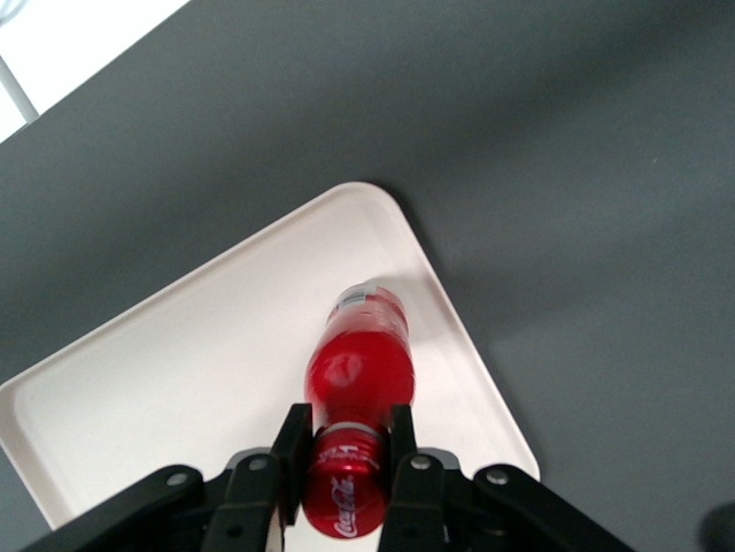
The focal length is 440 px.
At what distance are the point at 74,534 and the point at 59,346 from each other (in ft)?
1.067

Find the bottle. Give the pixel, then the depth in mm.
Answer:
(357, 365), 171 mm

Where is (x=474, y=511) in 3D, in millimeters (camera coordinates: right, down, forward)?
(23, 52, 97)

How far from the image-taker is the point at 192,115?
12.47 inches

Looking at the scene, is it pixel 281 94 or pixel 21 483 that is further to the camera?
pixel 21 483

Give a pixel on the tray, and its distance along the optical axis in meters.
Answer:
[171, 367], 0.341 meters

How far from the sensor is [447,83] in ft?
0.971

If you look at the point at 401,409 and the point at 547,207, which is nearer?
the point at 401,409

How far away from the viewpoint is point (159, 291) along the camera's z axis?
0.332 metres

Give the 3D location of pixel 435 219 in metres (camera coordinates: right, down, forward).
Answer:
(0.044, -0.040, 0.307)

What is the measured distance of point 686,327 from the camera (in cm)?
29.9

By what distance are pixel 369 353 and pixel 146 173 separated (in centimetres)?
24.8

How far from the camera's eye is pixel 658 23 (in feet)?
0.913

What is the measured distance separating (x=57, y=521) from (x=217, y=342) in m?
0.213

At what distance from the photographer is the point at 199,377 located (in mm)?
340

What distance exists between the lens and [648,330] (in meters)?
0.301

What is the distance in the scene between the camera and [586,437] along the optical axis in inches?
12.39

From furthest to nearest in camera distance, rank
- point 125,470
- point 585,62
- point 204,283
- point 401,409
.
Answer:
point 125,470 > point 204,283 > point 585,62 > point 401,409

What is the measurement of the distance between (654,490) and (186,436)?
0.351 metres
